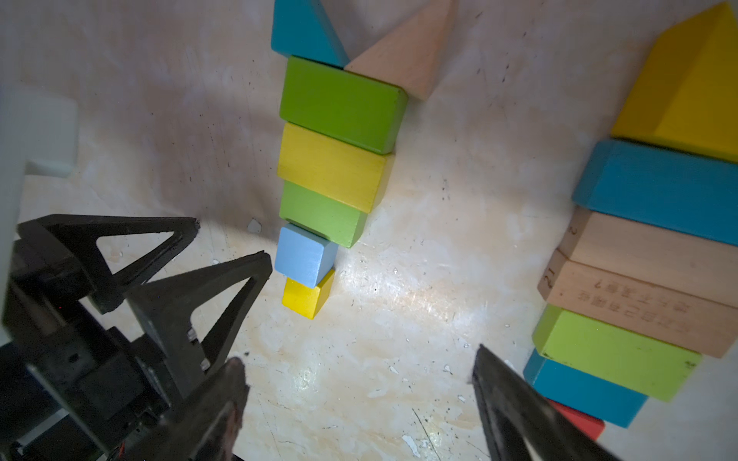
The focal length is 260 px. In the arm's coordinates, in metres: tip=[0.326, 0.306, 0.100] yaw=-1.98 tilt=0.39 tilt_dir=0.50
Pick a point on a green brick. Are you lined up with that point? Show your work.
Green brick: at (339, 104)
Where the gripper would land: (400, 272)
Error right in the picture ≈ -0.029 m
Error up in the picture ≈ 0.095 m
Picture right, in the arm's axes = (cos(yaw), sin(yaw)) = (cos(-1.98), sin(-1.98)) = (-0.398, -0.917)
Picture up, in the arm's axes = (-sin(yaw), cos(yaw)) = (0.917, -0.398)
Move = error right × picture right + error up × picture up = -0.029 × (-0.398, -0.917) + 0.095 × (0.917, -0.398) = (0.099, -0.011) m
Target = tip + move = (0.326, 0.306) + (0.099, -0.011) = (0.425, 0.295) m
Length of the move = √(0.099² + (-0.011)²) = 0.100 m
Lined up (within 0.02 m)? 0.100 ≥ 0.02, so no
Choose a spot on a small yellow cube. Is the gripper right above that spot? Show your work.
Small yellow cube: at (306, 295)
Where the gripper would land: (400, 272)
Error right in the picture ≈ -0.059 m
Error up in the picture ≈ -0.012 m
Picture right, in the arm's axes = (cos(yaw), sin(yaw)) = (cos(-1.98), sin(-1.98)) = (-0.398, -0.917)
Picture up, in the arm's axes = (-sin(yaw), cos(yaw)) = (0.917, -0.398)
Move = error right × picture right + error up × picture up = -0.059 × (-0.398, -0.917) + (-0.012) × (0.917, -0.398) = (0.012, 0.059) m
Target = tip + move = (0.326, 0.306) + (0.012, 0.059) = (0.338, 0.365) m
Length of the move = √(0.012² + 0.059²) = 0.060 m
Lined up (within 0.02 m)? 0.060 ≥ 0.02, so no
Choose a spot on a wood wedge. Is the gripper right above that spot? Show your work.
Wood wedge: at (406, 55)
Where the gripper would land: (400, 272)
Error right in the picture ≈ 0.003 m
Error up in the picture ≈ 0.114 m
Picture right, in the arm's axes = (cos(yaw), sin(yaw)) = (cos(-1.98), sin(-1.98)) = (-0.398, -0.917)
Picture up, in the arm's axes = (-sin(yaw), cos(yaw)) = (0.917, -0.398)
Move = error right × picture right + error up × picture up = 0.003 × (-0.398, -0.917) + 0.114 × (0.917, -0.398) = (0.103, -0.048) m
Target = tip + move = (0.326, 0.306) + (0.103, -0.048) = (0.429, 0.258) m
Length of the move = √(0.103² + (-0.048)²) = 0.114 m
Lined up (within 0.02 m)? 0.114 ≥ 0.02, so no
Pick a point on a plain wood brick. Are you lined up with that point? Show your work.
Plain wood brick: at (646, 248)
Where the gripper would land: (400, 272)
Error right in the picture ≈ 0.116 m
Error up in the picture ≈ 0.033 m
Picture right, in the arm's axes = (cos(yaw), sin(yaw)) = (cos(-1.98), sin(-1.98)) = (-0.398, -0.917)
Picture up, in the arm's axes = (-sin(yaw), cos(yaw)) = (0.917, -0.398)
Move = error right × picture right + error up × picture up = 0.116 × (-0.398, -0.917) + 0.033 × (0.917, -0.398) = (-0.016, -0.120) m
Target = tip + move = (0.326, 0.306) + (-0.016, -0.120) = (0.310, 0.186) m
Length of the move = √((-0.016)² + (-0.120)²) = 0.121 m
Lined up (within 0.02 m)? 0.121 ≥ 0.02, so no
